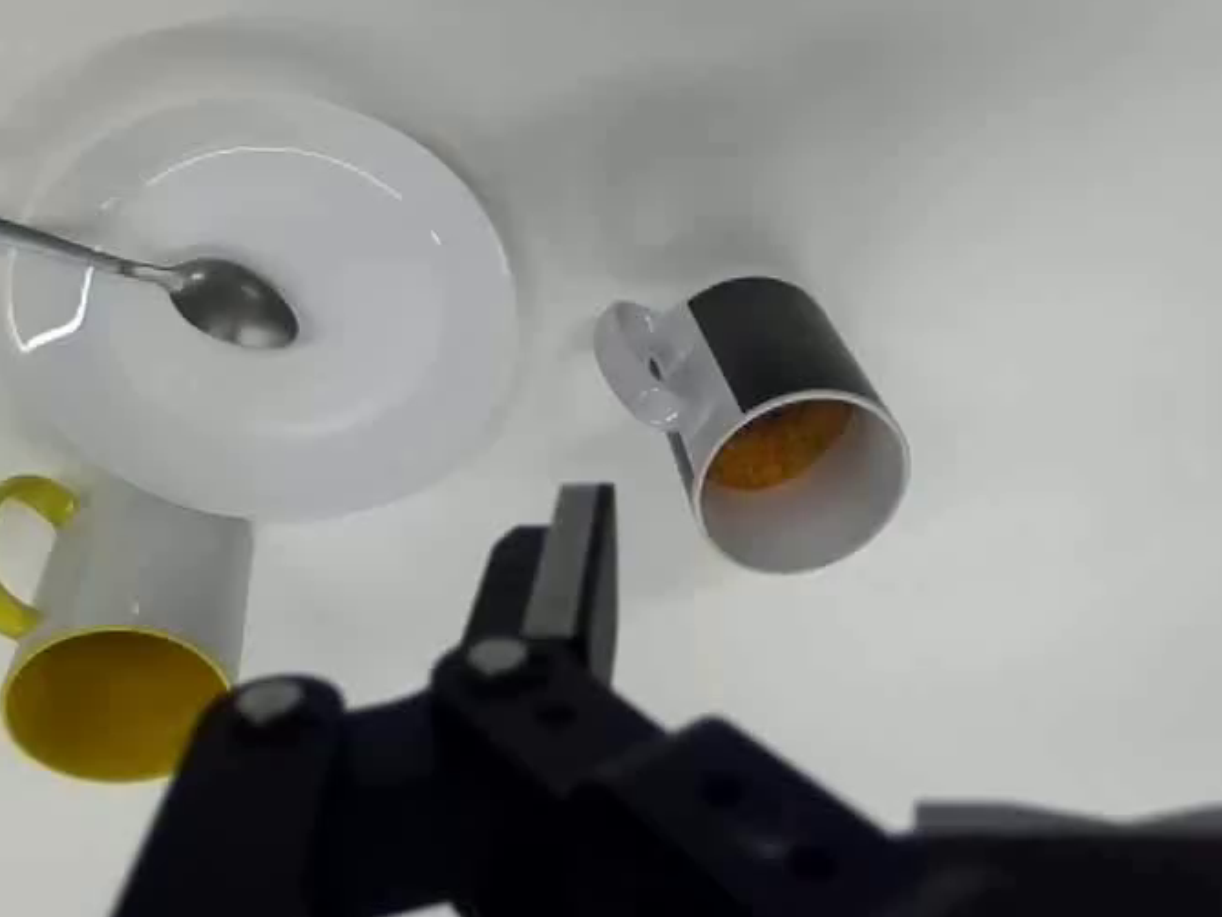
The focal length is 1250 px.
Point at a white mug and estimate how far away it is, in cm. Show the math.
Location: (147, 570)
Endpoints: (79, 778), (113, 478)
Span in the image = sqrt((113 - 79)^2 + (778 - 478)^2) = 302 px
Actual span ≈ 11.9 cm
Depth = focal length * actual span / span in the image = 1250 * 11.9 / 302 = 49.3 cm
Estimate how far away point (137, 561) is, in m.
0.486
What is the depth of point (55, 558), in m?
0.497
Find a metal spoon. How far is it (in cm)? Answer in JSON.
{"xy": [229, 302], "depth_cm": 48.8}
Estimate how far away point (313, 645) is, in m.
0.600
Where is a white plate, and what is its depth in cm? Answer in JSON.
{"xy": [358, 422], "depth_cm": 53.7}
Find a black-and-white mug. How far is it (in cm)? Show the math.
Location: (768, 342)
Endpoints: (685, 298), (850, 554)
Span in the image = sqrt((850 - 685)^2 + (554 - 298)^2) = 305 px
Actual span ≈ 12.8 cm
Depth = focal length * actual span / span in the image = 1250 * 12.8 / 305 = 52.5 cm
